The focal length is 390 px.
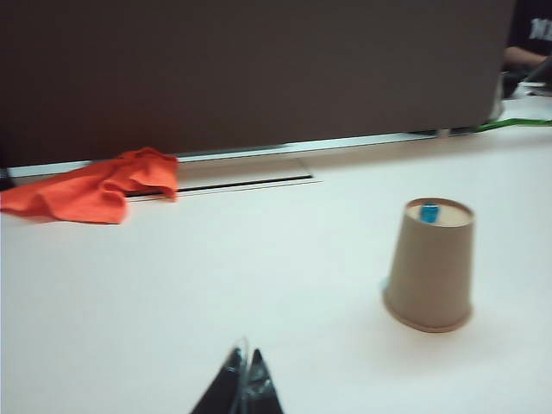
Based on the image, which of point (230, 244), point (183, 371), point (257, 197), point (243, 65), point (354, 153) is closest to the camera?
point (183, 371)

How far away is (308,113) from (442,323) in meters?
0.47

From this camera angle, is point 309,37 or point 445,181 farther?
point 309,37

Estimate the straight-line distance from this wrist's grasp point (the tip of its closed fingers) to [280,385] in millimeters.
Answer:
207

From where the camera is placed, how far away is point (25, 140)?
2.053 feet

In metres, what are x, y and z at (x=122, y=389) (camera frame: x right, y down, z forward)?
(-0.115, 0.130, 0.282)

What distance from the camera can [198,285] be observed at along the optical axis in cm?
38.6

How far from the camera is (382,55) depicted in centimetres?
68.9

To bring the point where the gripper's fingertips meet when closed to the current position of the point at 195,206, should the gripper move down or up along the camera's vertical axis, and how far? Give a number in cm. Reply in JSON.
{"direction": "up", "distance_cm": 4.0}

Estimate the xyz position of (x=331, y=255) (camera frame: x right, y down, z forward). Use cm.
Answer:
(5.3, 5.2, 42.8)

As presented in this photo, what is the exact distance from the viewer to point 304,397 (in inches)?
10.73

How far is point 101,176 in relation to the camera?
0.60 metres

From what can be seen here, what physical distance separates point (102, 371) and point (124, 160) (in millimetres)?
414

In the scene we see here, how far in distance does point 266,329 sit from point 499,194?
0.41 meters

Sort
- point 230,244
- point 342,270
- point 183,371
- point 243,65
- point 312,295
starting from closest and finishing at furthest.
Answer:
point 183,371 → point 312,295 → point 342,270 → point 230,244 → point 243,65

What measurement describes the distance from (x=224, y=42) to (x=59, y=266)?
16.10 inches

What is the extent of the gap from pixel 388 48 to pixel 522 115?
483 millimetres

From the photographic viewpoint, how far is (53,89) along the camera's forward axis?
60.0 cm

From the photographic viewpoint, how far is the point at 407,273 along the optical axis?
0.32 m

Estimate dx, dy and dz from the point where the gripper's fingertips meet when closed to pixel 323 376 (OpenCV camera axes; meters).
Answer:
(0.038, 0.085, 0.192)

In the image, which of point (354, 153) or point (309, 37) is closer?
point (309, 37)

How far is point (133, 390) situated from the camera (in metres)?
0.28

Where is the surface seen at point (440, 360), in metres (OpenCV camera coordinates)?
(0.119, 0.115, 0.298)

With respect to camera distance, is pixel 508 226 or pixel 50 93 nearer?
pixel 508 226

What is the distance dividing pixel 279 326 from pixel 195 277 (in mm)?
113

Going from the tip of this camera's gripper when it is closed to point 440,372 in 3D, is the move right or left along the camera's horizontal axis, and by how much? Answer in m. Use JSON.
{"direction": "right", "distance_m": 0.124}

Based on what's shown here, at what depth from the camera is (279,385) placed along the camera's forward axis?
281 mm
